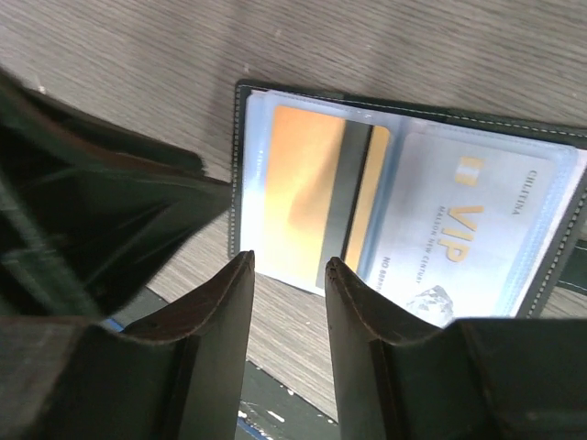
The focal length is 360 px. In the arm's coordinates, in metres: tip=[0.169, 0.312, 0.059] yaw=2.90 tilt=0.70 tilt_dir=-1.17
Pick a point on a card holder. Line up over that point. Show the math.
Card holder: pixel (353, 159)
Spot straight below the gripper: (319, 237)
Error right in the image ≈ 0.015 m
Error up in the image ≈ 0.040 m
Image right, in the arm's axes = (cos(yaw), sin(yaw)) = (cos(2.90), sin(2.90)) = (-0.971, 0.239)
Image up, in the arm's axes = (-sin(yaw), cos(yaw)) = (-0.239, -0.971)
Move = error right · image right + error up · image up = 0.015 · (-0.971, 0.239) + 0.040 · (-0.239, -0.971) = (-0.024, -0.035) m
Goal = tip + move = (0.169, 0.312) + (-0.024, -0.035) = (0.145, 0.277) m
Length of the move = √((-0.024)² + (-0.035)²) = 0.042 m
Lined up before moving (within 0.02 m)? 0.042 ≥ 0.02, so no
